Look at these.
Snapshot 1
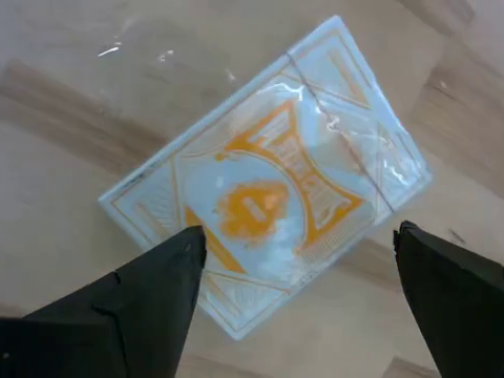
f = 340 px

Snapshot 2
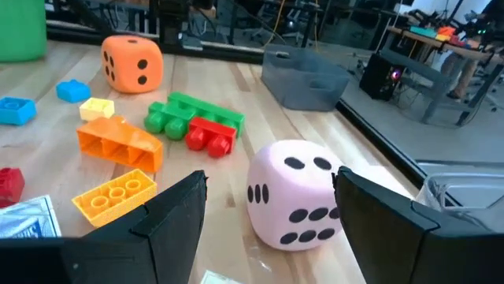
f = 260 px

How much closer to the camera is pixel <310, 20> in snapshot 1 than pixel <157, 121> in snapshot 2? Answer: 233 mm
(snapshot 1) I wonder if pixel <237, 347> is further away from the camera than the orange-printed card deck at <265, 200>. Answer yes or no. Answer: Yes
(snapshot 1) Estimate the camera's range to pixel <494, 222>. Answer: 148 mm
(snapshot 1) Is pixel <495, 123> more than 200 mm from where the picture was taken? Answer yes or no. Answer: No
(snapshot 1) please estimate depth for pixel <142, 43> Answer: 109 mm
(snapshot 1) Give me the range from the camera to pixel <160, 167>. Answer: 115 mm
